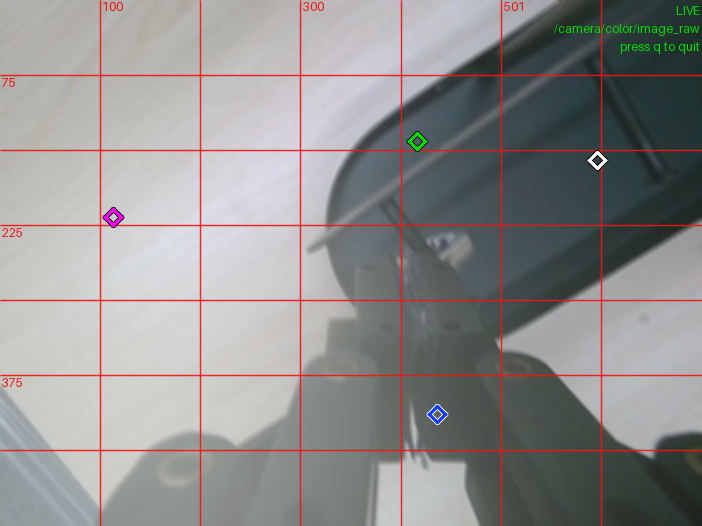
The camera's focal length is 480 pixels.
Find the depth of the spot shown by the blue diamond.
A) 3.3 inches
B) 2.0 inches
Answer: A)
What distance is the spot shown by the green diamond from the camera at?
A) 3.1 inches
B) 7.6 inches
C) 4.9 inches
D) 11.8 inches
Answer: D)
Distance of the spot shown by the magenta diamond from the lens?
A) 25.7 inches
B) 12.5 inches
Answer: B)
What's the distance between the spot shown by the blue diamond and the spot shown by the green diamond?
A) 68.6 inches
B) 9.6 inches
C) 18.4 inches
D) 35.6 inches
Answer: B)
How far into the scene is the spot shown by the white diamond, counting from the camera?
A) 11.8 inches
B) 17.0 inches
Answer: A)
